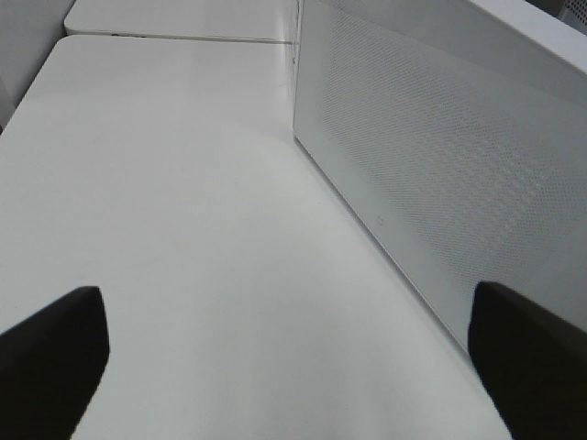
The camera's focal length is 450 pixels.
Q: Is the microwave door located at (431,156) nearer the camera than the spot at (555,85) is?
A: No.
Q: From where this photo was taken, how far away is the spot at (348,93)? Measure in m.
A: Approximately 0.405 m.
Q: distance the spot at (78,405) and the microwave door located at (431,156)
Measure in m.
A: Approximately 0.281 m.
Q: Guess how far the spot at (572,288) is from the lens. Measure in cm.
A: Approximately 25.5 cm.
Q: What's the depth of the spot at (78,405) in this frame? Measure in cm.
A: Approximately 10.6 cm.
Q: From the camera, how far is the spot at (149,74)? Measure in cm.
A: Approximately 62.4 cm.
